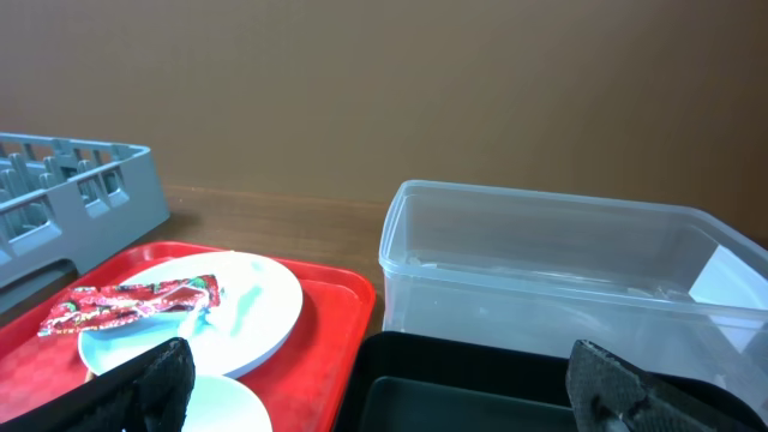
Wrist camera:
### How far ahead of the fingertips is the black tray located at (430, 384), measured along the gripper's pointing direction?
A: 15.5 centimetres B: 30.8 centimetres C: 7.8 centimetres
A: 15.5 centimetres

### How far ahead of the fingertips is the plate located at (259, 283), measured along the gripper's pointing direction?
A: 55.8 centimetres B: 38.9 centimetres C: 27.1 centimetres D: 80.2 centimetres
C: 27.1 centimetres

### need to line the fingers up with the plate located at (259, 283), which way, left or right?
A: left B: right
A: left

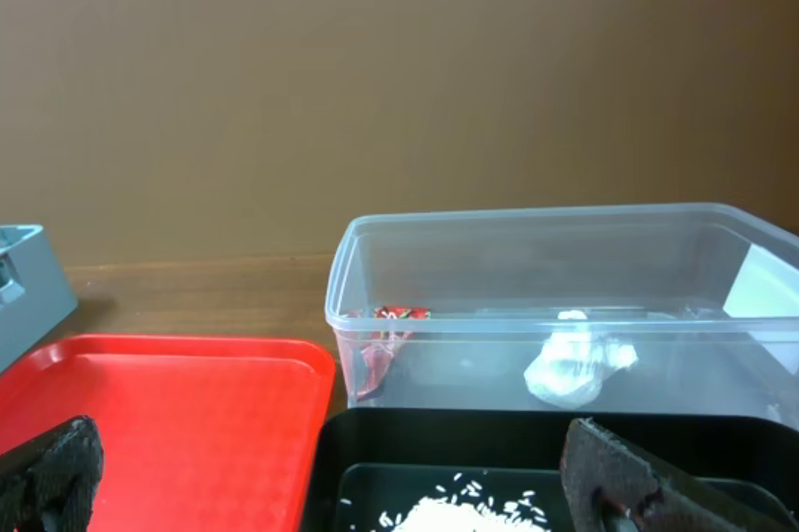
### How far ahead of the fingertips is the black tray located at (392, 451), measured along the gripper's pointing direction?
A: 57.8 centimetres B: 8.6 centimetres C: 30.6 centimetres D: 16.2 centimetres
D: 16.2 centimetres

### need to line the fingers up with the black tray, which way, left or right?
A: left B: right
B: right

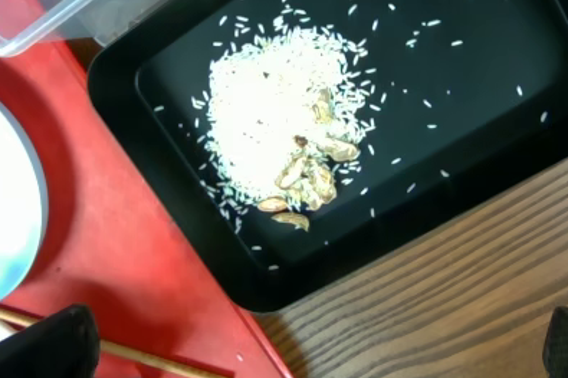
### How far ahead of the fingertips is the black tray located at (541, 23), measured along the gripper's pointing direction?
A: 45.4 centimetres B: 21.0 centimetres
B: 21.0 centimetres

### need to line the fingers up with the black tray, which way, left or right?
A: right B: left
A: right

